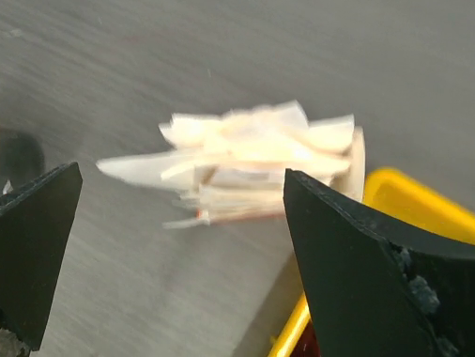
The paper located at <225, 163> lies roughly 13 cm from the fingertips.
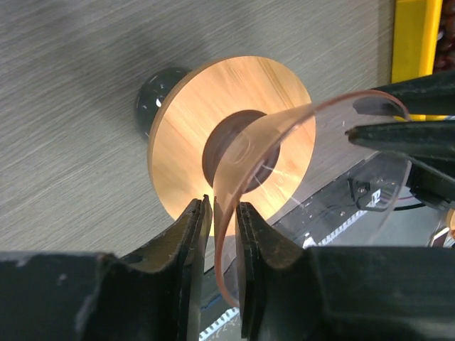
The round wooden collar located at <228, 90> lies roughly 6 cm from the fingertips.
